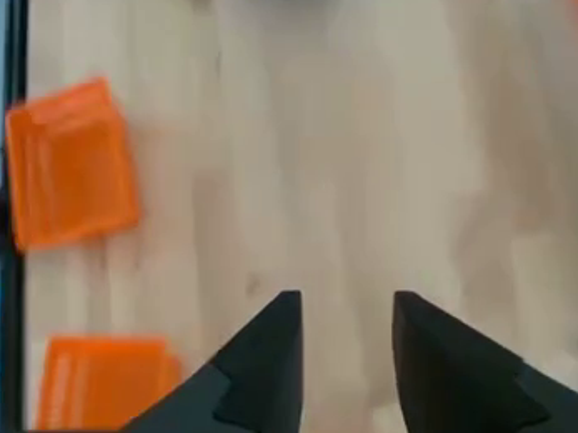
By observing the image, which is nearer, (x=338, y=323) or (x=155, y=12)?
(x=338, y=323)

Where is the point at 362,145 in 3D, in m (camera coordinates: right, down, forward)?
(0.071, -0.069, 0.520)

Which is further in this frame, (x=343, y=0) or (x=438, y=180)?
(x=343, y=0)

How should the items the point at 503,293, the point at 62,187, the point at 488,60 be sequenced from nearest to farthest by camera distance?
1. the point at 503,293
2. the point at 488,60
3. the point at 62,187

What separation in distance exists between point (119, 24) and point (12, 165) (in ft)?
0.687

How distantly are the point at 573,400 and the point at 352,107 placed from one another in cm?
49.0

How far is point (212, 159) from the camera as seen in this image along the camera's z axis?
0.550m

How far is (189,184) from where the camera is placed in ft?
1.800

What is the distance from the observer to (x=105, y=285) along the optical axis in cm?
54.1

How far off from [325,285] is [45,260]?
29.9cm

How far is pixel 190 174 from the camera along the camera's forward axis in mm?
551

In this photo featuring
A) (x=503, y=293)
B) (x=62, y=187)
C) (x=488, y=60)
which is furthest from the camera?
(x=62, y=187)

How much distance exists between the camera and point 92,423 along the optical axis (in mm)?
498

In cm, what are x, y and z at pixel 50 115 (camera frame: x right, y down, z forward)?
(-25.0, -10.6, 56.0)

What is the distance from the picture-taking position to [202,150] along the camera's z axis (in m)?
0.555

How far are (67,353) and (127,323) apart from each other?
64 mm

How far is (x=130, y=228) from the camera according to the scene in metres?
0.550

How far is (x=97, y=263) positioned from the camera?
54.9 centimetres

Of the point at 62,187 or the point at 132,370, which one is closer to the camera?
the point at 132,370

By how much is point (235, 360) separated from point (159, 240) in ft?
1.593

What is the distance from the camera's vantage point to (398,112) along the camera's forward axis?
52.1 centimetres

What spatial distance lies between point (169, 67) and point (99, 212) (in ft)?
0.577

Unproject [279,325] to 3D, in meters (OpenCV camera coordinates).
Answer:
(-0.002, 0.017, 0.083)
